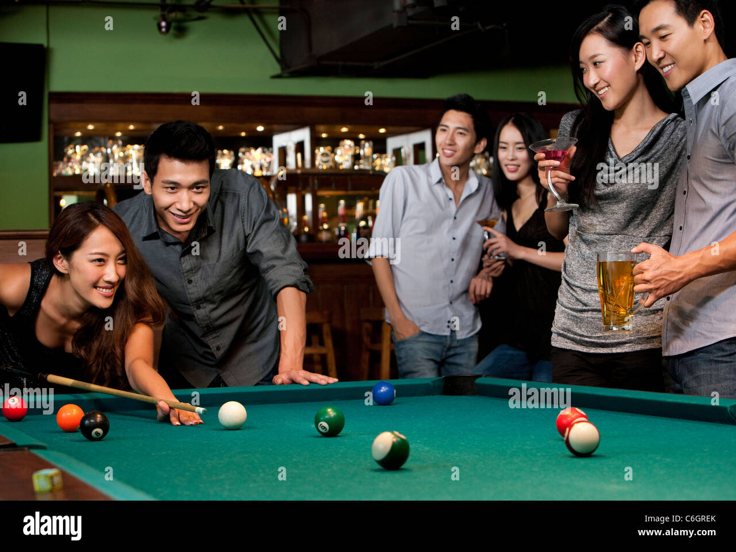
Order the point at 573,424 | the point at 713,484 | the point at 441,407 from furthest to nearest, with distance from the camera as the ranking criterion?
the point at 441,407 → the point at 573,424 → the point at 713,484

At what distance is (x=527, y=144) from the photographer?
11.7 ft

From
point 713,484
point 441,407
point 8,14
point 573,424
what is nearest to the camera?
point 713,484

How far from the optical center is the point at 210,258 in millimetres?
2976

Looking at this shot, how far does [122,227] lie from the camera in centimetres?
263

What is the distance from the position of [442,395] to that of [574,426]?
1016mm

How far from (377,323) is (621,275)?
12.9 ft

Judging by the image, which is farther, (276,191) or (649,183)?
(276,191)

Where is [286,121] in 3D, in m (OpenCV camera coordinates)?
(-0.68, -1.30, 7.02)

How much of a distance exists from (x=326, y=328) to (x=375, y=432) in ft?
12.1

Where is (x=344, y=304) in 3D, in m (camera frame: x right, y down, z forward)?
(-0.17, 0.21, 6.14)

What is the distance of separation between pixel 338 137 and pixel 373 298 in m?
2.00

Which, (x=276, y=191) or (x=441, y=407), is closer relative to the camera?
(x=441, y=407)

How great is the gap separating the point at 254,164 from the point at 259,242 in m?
4.22

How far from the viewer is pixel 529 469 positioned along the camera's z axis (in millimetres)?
1377

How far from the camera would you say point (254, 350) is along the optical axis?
3.13m

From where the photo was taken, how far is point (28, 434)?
1816mm

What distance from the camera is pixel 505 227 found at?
3735 mm

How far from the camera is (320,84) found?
285 inches

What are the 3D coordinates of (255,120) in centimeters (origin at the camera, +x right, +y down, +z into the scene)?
(-94, -129, 696)

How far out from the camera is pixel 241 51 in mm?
7119

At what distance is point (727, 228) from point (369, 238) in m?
4.95

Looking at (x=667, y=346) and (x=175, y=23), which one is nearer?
(x=667, y=346)
